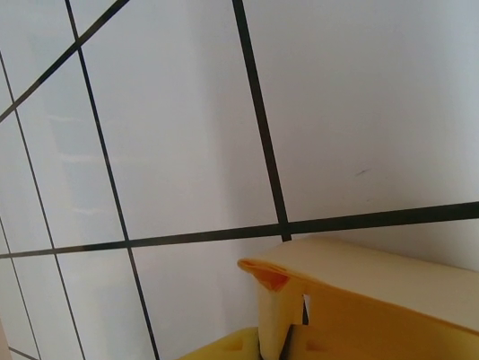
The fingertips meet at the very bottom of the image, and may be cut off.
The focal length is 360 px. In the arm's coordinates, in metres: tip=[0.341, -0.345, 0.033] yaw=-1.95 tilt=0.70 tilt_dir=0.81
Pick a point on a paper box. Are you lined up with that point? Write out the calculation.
Paper box: at (416, 296)
Spot straight below the gripper: (311, 320)
Error right in the image ≈ 0.032 m
Error up in the image ≈ 0.020 m
Image right, in the arm's axes = (cos(yaw), sin(yaw)) = (cos(-1.95), sin(-1.95)) = (-0.370, -0.929)
Image up, in the arm's axes = (-sin(yaw), cos(yaw)) = (0.929, -0.370)
Move = error right × image right + error up × image up = 0.032 × (-0.370, -0.929) + 0.020 × (0.929, -0.370) = (0.007, -0.037) m
Target = tip + move = (0.341, -0.345) + (0.007, -0.037) = (0.348, -0.382) m
Distance to move = √(0.007² + (-0.037)²) = 0.038 m
Lined up (within 0.02 m)? 0.038 ≥ 0.02, so no
